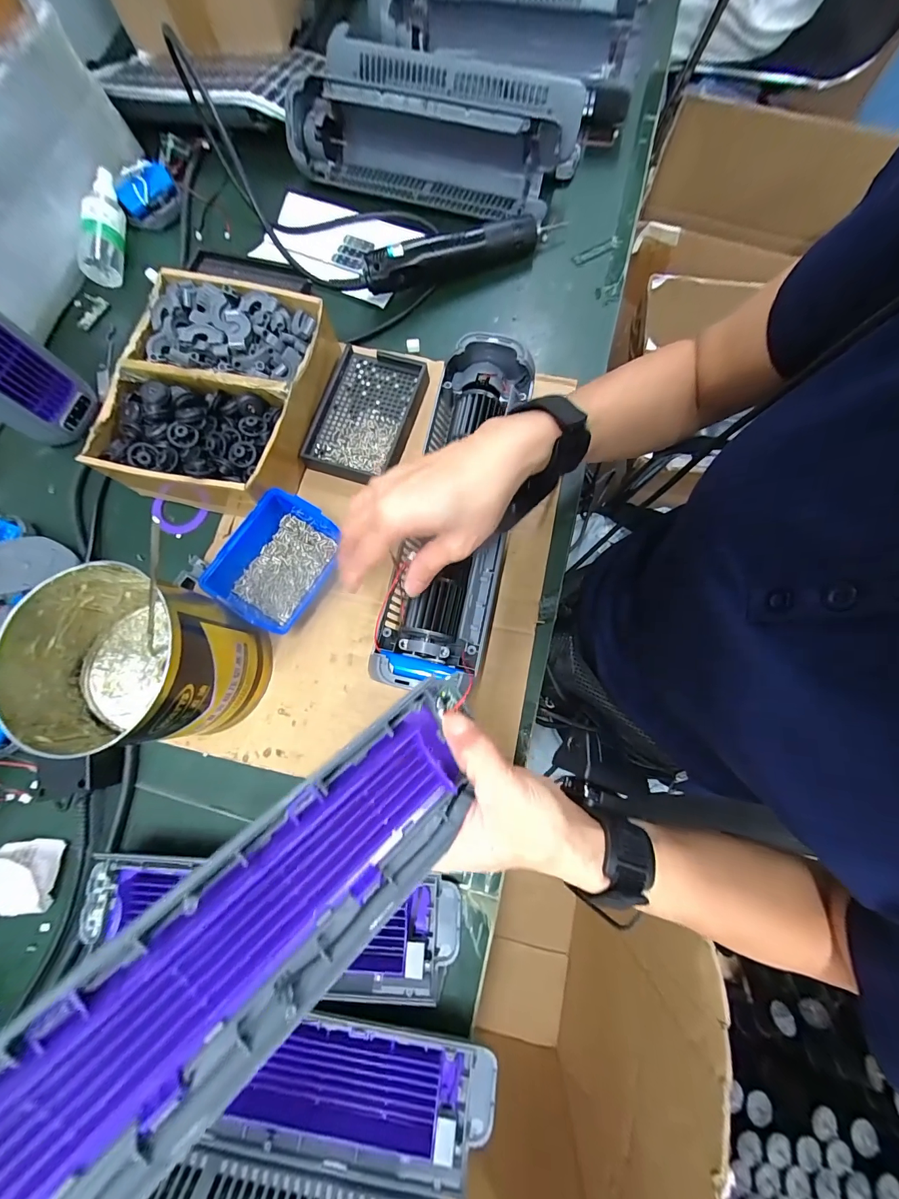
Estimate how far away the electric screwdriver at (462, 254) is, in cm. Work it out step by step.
Edge pixels: (362, 272), (562, 227)
True span across the view ≈ 23.1 cm
Span in the image = √((562 − 362)² + (272 − 227)²) = 205 px
Focal length ≈ 400 px
Depth = focal length × true span / span in the image = 400 × 23.1 / 205 = 45.1 cm
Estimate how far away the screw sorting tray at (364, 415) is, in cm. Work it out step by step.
Edge pixels: (388, 355), (342, 478)
True span across the view ≈ 13.5 cm
Span in the image = √((388 − 342)² + (478 − 355)²) = 131 px
Depth = focal length × true span / span in the image = 400 × 13.5 / 131 = 41.2 cm
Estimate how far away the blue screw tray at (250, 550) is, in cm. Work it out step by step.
Edge pixels: (319, 510), (238, 618)
True span across the view ≈ 12.3 cm
Span in the image = √((319 − 238)² + (618 − 510)²) = 135 px
Depth = focal length × true span / span in the image = 400 × 12.3 / 135 = 36.4 cm
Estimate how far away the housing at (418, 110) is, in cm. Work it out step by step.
Edge pixels: (287, 91), (577, 160)
True span across the view ≈ 35.8 cm
Span in the image = √((577 − 287)² + (160 − 91)²) = 298 px
Depth = focal length × true span / span in the image = 400 × 35.8 / 298 = 48.1 cm
